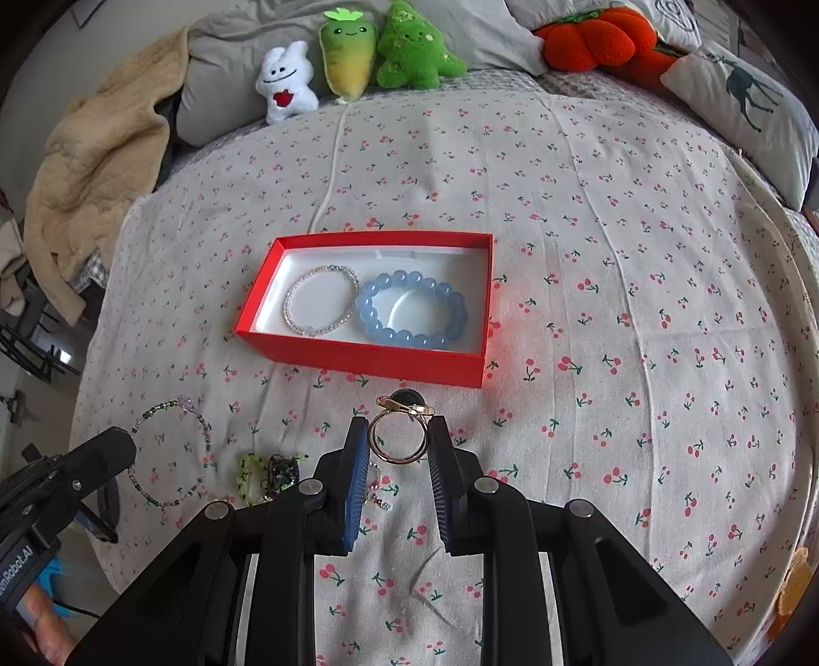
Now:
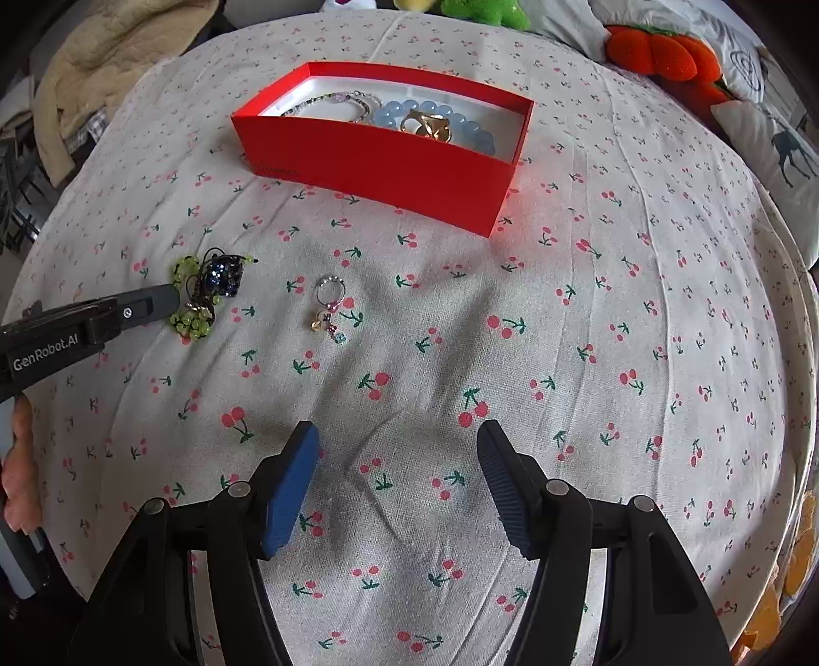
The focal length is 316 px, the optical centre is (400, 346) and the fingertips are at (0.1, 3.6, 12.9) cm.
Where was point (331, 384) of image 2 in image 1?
[388, 539]
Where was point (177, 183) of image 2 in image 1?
[208, 379]
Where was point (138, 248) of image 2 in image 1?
[200, 443]
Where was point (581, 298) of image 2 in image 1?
[564, 425]
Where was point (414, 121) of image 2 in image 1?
[392, 291]
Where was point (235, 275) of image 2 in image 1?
[295, 472]
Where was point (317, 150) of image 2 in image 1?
[321, 354]
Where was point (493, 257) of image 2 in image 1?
[486, 412]
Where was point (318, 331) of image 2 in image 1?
[369, 504]
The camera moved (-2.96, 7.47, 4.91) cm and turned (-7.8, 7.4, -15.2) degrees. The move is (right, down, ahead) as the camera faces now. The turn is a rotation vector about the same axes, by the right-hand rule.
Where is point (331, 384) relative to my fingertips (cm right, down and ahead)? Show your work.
In image 1: (388, 539)
Lens distortion: too large to triangulate
Depth ≈ 13.9 cm
Right of the camera = (x - centre x) × depth / focal length = (331 - 400) × 13.9 / 316 = -3.0 cm
Down from the camera = (y - centre y) × depth / focal length = (384 - 346) × 13.9 / 316 = 1.7 cm
From the fingertips = (right, down, depth) - fingertips = (-3.0, 1.7, 13.9) - (0.1, 3.6, 12.9) = (-3.1, -1.9, 1.0) cm
Between the fingers? maybe
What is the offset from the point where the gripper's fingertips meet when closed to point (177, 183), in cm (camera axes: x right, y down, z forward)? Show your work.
In image 1: (208, 379)
Lens distortion: too large to triangulate
Depth ≈ 18.1 cm
Right of the camera ≈ -18.0 cm
Down from the camera ≈ -13.2 cm
From the fingertips = (right, down, depth) - fingertips = (-18.0, -13.2, 18.1) - (0.1, 3.6, 12.9) = (-18.1, -16.8, 5.2) cm
Between the fingers? no
